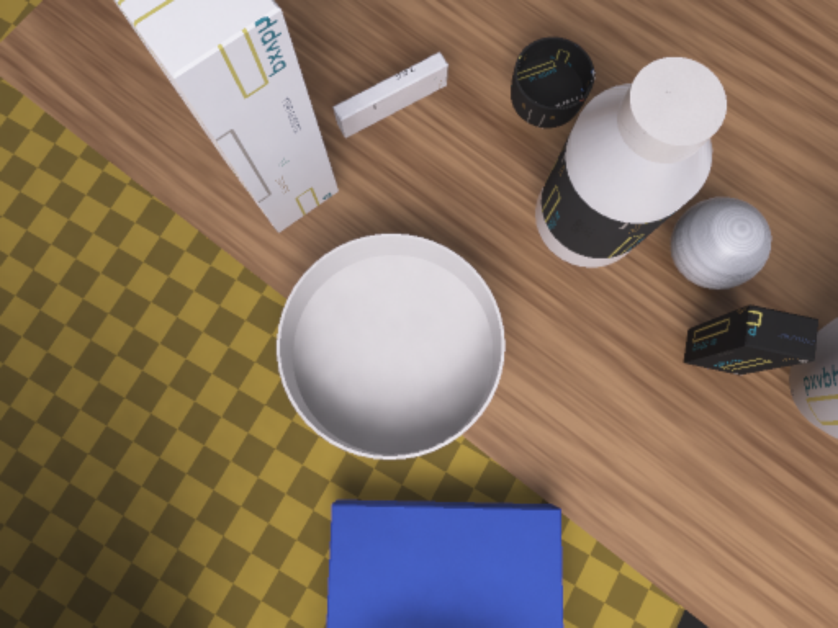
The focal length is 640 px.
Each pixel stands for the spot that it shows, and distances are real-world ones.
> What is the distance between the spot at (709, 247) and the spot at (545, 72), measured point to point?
4.6 inches
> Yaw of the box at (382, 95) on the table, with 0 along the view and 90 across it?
59°
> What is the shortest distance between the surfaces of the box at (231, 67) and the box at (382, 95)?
0.7 inches
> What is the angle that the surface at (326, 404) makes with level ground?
0°
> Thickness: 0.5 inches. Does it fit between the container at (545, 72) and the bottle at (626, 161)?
yes
